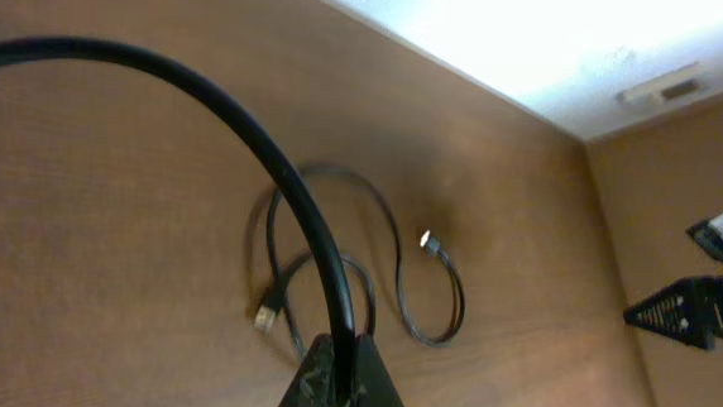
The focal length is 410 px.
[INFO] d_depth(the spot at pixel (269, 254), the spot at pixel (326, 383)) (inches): 10.3
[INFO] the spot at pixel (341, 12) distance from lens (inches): 19.6
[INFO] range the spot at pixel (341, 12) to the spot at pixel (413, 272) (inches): 12.6
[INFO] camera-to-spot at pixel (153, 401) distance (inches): 9.5
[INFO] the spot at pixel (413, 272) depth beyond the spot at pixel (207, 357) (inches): 6.9
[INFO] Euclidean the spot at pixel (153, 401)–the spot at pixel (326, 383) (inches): 9.0
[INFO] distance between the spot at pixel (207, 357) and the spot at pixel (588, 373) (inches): 26.1
